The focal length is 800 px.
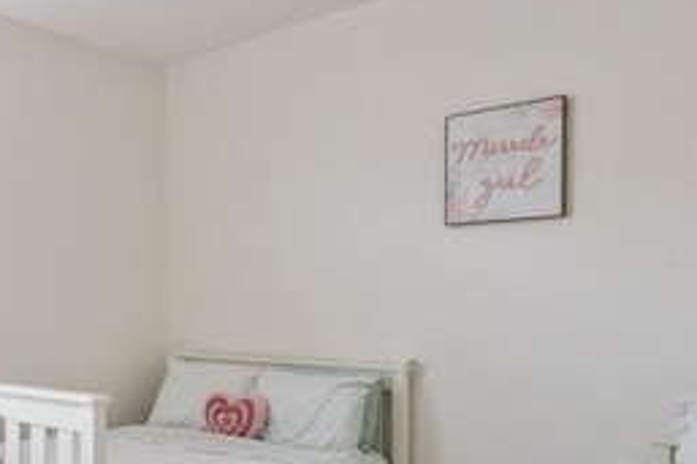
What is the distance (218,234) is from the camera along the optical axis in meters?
3.89

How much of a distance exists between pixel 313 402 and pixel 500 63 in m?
1.44

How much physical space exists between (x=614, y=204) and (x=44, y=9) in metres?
2.30

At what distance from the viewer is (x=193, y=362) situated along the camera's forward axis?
12.1ft

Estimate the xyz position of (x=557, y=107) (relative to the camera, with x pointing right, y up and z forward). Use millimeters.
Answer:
(676, 415, 3119)

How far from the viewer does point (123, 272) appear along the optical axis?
3.80 m

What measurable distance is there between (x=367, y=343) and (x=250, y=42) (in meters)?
1.52

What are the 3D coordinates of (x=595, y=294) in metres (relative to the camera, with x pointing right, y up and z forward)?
(0.80, -0.23, 3.03)

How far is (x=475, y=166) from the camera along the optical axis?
10.7 feet

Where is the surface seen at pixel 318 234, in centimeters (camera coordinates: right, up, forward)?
(-15, -2, 360)

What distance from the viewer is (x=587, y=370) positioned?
3.02 m

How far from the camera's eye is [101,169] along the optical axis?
12.2ft

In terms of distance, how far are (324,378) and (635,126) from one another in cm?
140

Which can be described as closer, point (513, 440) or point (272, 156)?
point (513, 440)

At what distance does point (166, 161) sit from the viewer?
4107 mm

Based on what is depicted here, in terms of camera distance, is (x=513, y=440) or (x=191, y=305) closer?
(x=513, y=440)

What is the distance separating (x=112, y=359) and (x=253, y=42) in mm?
1646

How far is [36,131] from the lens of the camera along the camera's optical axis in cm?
343

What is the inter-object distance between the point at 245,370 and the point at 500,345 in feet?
3.50

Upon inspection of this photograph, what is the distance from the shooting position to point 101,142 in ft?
12.3

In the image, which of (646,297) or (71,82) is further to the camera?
(71,82)
